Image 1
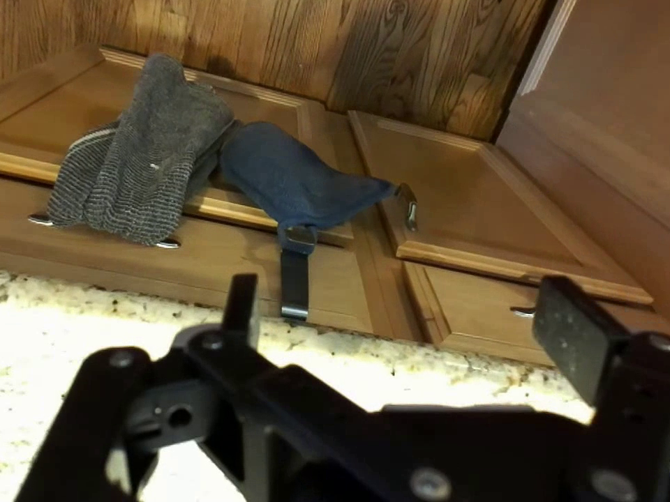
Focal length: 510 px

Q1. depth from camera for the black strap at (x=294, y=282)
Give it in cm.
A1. 42.5

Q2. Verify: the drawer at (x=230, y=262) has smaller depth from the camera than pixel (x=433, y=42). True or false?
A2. True.

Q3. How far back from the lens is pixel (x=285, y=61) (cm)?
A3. 112.0

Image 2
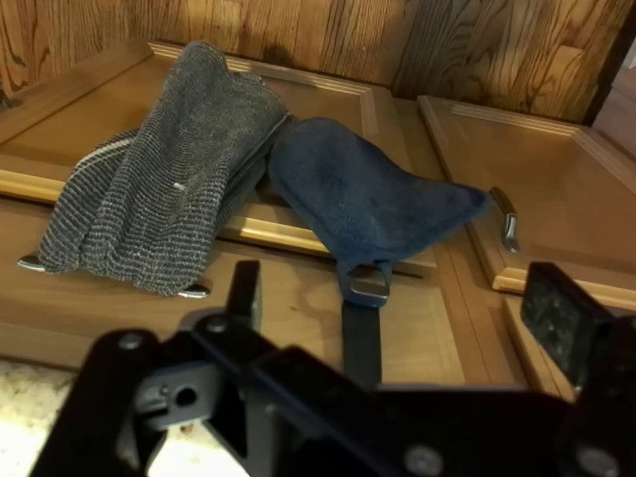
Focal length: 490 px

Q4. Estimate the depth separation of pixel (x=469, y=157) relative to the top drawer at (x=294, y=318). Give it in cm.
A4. 33.0

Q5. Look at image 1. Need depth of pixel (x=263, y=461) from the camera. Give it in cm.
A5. 9.9

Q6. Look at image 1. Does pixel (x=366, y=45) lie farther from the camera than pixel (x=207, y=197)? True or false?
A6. True.

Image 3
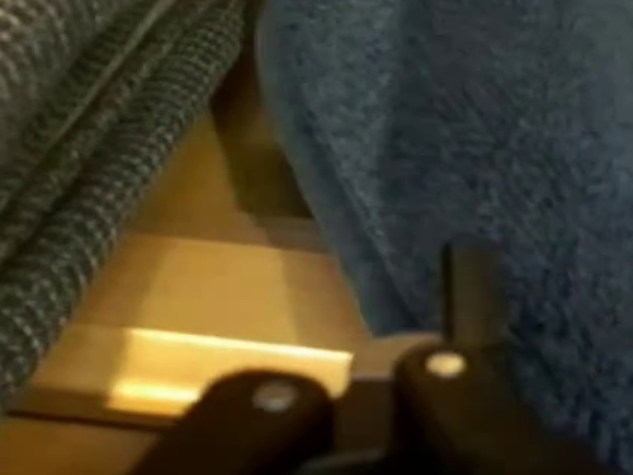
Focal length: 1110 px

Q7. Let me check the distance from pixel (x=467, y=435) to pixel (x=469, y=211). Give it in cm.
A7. 8.3

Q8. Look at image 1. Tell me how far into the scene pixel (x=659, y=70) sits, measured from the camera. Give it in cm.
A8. 70.8

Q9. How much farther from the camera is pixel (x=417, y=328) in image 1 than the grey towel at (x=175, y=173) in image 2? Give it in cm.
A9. 8.2

